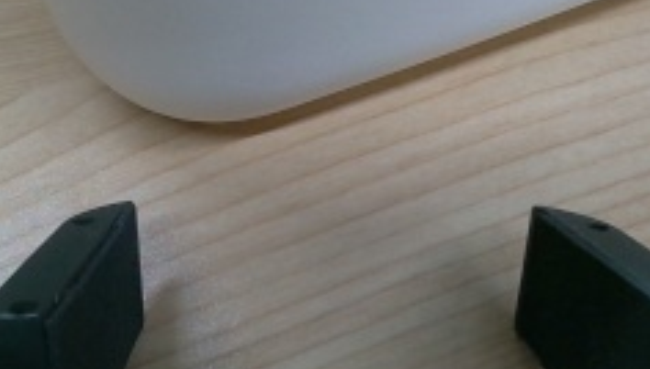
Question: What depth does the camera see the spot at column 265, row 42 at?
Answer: roughly 4.1 inches

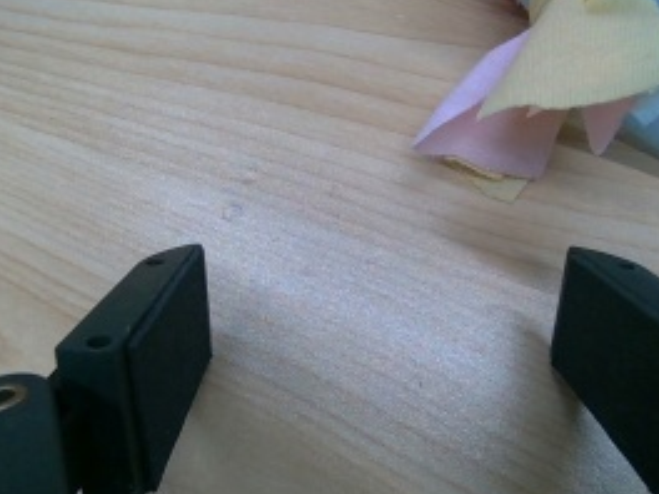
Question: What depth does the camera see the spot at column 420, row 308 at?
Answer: roughly 4.3 inches

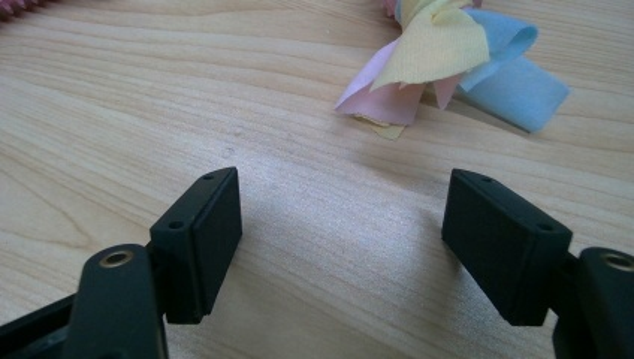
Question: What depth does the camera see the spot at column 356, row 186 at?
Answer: roughly 4.5 inches

